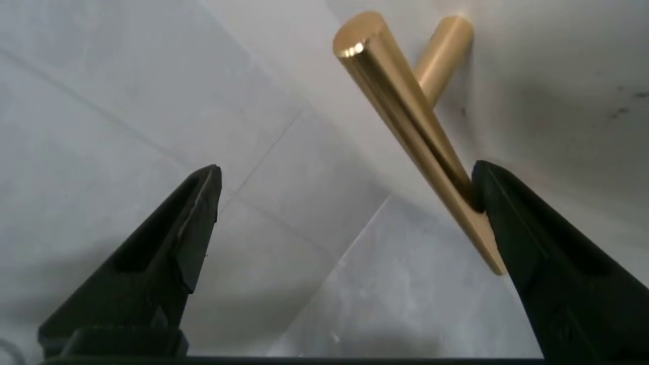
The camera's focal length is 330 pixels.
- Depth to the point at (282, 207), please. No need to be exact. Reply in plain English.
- The depth is 697 mm.
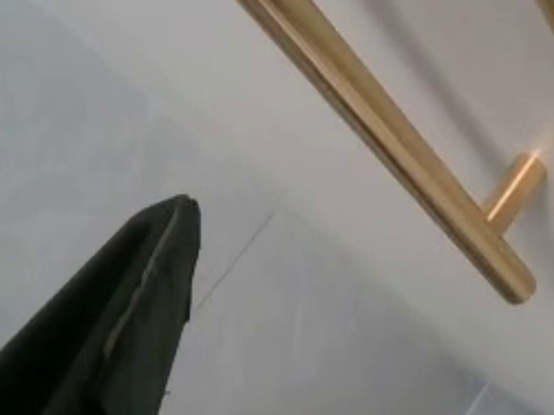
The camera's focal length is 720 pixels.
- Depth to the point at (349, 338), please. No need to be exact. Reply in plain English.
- The depth is 689 mm.
